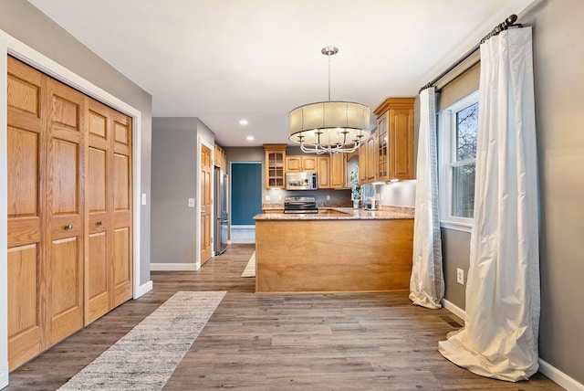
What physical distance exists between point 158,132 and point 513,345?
472cm

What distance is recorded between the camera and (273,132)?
5.49 metres

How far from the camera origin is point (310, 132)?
282cm

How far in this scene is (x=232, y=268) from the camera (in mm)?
4695

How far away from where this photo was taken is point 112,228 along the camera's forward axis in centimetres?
289

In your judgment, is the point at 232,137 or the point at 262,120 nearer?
the point at 262,120

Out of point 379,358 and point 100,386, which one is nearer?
point 100,386

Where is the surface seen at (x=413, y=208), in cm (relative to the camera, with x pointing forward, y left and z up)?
(385, -155, -17)

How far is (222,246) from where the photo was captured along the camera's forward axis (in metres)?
5.95

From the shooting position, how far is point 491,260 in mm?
1999

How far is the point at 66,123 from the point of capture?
7.61 ft

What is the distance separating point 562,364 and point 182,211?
432 cm

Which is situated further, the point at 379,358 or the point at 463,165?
the point at 463,165

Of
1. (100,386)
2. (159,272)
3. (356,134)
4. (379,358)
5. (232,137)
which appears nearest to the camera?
(100,386)

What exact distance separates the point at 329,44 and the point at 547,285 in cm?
222

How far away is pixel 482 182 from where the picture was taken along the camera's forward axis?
6.98 feet

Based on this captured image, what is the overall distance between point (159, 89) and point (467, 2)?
9.84ft

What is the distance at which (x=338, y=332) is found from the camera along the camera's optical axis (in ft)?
7.96

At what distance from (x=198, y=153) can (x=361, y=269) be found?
289 cm

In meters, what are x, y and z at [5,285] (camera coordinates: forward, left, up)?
(1.75, 1.67, -0.52)

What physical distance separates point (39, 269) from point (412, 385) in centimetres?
251

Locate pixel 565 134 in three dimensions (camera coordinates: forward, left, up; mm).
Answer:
(1717, -1557, 346)

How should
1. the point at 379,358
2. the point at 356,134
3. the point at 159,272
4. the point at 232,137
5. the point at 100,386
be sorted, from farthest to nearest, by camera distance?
the point at 232,137
the point at 159,272
the point at 356,134
the point at 379,358
the point at 100,386
